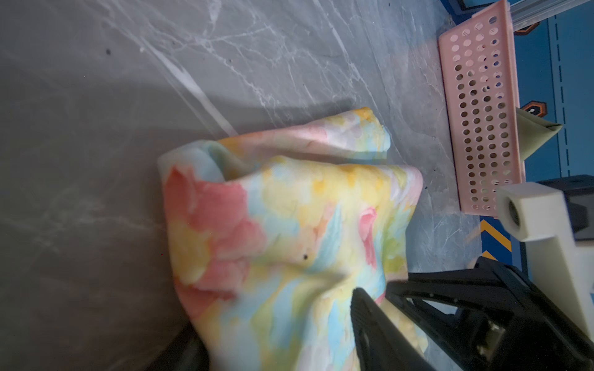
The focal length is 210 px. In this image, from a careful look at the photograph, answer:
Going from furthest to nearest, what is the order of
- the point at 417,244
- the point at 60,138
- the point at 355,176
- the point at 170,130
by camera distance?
1. the point at 417,244
2. the point at 355,176
3. the point at 170,130
4. the point at 60,138

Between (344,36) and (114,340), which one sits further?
(344,36)

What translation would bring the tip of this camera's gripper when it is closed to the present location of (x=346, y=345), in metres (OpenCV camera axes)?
(0.028, 0.027, 0.010)

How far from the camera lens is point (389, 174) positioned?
13.5 cm

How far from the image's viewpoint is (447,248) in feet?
1.10

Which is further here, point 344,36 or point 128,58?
point 344,36

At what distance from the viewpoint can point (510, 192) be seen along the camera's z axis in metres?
0.14

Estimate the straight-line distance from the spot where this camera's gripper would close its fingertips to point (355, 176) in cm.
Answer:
6.6

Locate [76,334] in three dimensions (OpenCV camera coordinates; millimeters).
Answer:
(-69, 46, 67)

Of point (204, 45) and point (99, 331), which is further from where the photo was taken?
point (204, 45)

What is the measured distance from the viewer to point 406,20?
268 mm

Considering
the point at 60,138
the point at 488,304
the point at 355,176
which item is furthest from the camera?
the point at 488,304

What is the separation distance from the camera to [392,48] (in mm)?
235

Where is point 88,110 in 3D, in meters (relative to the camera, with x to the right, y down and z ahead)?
(-0.069, -0.023, 0.071)

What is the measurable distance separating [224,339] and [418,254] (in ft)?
0.86

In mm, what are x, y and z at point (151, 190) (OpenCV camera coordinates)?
(-55, 3, 82)

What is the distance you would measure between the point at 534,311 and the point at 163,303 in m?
0.22

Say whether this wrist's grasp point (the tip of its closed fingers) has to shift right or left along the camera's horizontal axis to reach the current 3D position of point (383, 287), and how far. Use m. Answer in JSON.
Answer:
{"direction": "right", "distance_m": 0.066}

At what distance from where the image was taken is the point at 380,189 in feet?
0.41

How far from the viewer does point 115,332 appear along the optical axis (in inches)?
2.86

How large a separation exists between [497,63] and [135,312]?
50.4cm

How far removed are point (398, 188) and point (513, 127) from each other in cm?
34.7

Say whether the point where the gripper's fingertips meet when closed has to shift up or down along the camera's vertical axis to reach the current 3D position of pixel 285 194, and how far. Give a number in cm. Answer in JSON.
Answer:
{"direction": "up", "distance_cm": 4.6}

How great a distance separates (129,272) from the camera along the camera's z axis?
7.6 centimetres

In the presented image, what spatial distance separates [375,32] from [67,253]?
26.8 centimetres

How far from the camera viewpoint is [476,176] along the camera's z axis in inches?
14.75

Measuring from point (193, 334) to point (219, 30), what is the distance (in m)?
0.12
